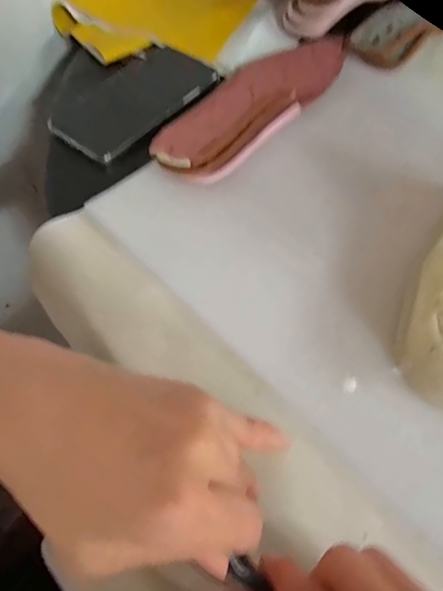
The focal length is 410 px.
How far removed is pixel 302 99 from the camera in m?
0.39

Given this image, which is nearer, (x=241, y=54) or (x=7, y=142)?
(x=241, y=54)

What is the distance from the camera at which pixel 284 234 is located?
330mm

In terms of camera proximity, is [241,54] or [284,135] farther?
[241,54]

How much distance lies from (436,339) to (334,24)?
1.331 feet

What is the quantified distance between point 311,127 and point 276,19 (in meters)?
0.20

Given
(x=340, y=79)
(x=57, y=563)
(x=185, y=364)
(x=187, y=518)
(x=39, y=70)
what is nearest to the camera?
(x=187, y=518)

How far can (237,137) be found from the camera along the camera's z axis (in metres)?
0.36

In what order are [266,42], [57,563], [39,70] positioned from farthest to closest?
[39,70], [266,42], [57,563]

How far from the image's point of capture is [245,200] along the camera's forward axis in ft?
1.11

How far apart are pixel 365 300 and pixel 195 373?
13.5 cm

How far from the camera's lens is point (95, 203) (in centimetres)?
33.3

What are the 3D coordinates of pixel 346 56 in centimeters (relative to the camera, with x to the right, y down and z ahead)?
(13.3, -25.3, 44.3)

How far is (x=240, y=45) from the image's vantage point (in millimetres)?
459

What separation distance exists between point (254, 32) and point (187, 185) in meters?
0.25

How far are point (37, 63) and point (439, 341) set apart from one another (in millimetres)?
540

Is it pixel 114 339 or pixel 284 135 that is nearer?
pixel 114 339

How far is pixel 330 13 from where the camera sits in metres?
0.45

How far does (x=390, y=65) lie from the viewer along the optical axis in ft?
1.44

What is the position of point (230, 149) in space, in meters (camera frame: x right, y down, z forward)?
(0.007, -0.123, 0.351)

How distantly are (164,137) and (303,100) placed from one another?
5.57 inches

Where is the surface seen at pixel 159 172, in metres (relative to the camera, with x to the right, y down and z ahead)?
(-0.052, -0.102, 0.345)

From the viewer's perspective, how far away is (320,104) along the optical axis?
0.39 metres
